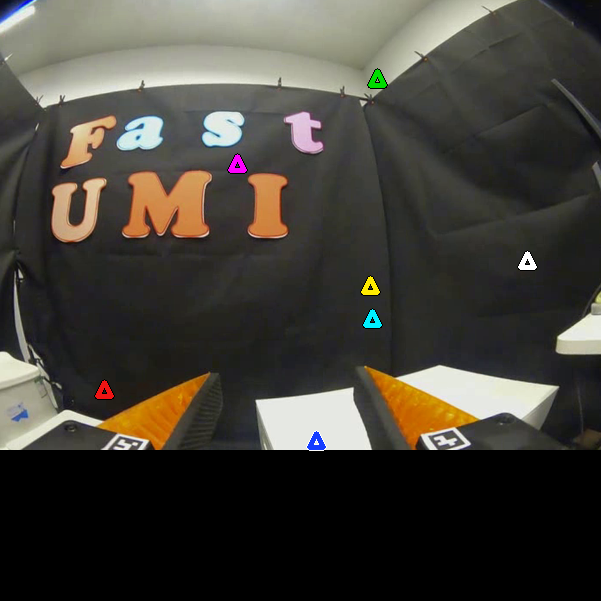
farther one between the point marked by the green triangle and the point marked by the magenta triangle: The point marked by the green triangle
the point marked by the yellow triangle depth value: 1204 mm
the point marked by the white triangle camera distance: 659 mm
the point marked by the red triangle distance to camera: 898 mm
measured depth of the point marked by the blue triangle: 303 mm
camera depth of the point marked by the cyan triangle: 1164 mm
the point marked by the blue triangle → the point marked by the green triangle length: 2530 mm
